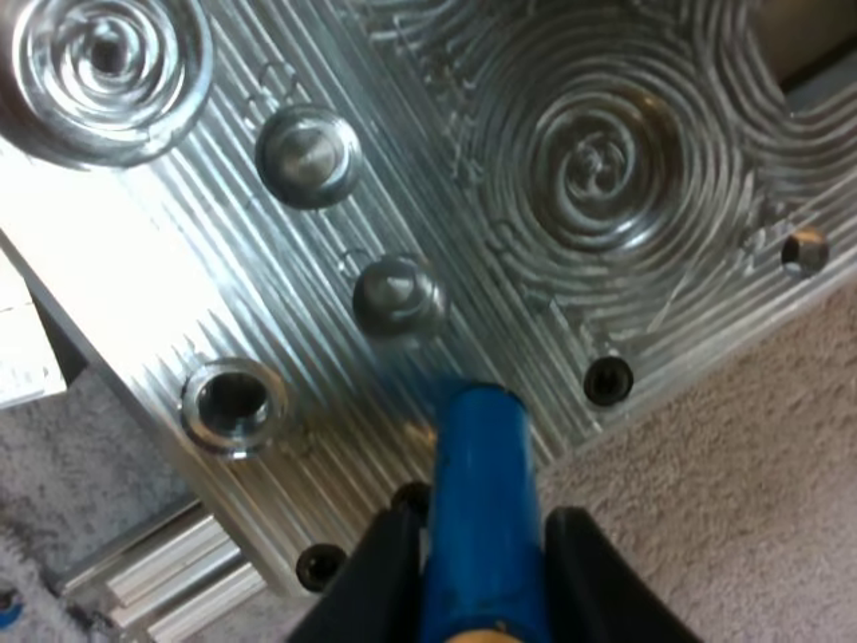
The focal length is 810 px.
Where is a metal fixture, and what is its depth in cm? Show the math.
Location: (308, 148)
Opposite edges: (256, 156), (362, 156)
Size in the image = 362 − 256 = 106 px
Physical size ≈ 1.8 cm
Distance = focal length × physical size / size in the image = 810 × 1.8 / 106 = 13.8 cm
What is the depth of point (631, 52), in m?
0.149
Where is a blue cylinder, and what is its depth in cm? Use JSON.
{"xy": [484, 583], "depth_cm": 9.5}
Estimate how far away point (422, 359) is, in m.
0.155
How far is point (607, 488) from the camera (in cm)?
23.3
